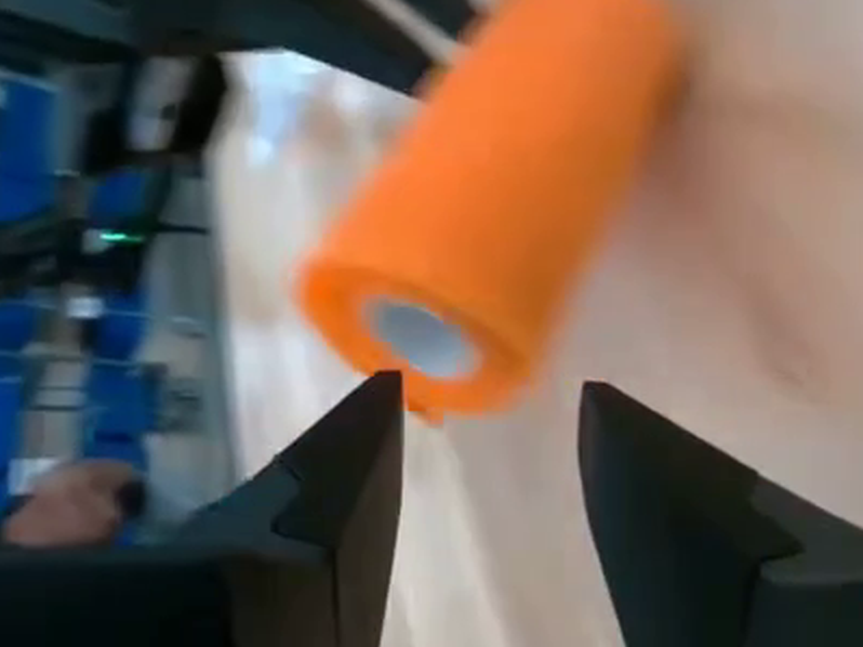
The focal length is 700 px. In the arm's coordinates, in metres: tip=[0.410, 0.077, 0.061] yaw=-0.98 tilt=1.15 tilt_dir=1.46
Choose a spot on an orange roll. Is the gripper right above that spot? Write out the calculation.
Orange roll: pixel (448, 260)
Spot straight below the gripper: (749, 420)
Offset right in the picture ≈ 0.001 m
Offset up in the picture ≈ 0.021 m
Picture right, in the arm's axes = (cos(yaw), sin(yaw)) = (cos(-0.98), sin(-0.98)) = (0.557, -0.830)
Picture up, in the arm's axes = (-sin(yaw), cos(yaw)) = (0.830, 0.557)
Move = offset right · picture right + offset up · picture up = 0.001 · (0.557, -0.830) + 0.021 · (0.830, 0.557) = (0.018, 0.011) m
New position = tip + move = (0.410, 0.077) + (0.018, 0.011) = (0.428, 0.088) m
Distance to move = √(0.018² + 0.011²) = 0.021 m
Lined up (within 0.02 m)? 0.021 ≥ 0.02, so no
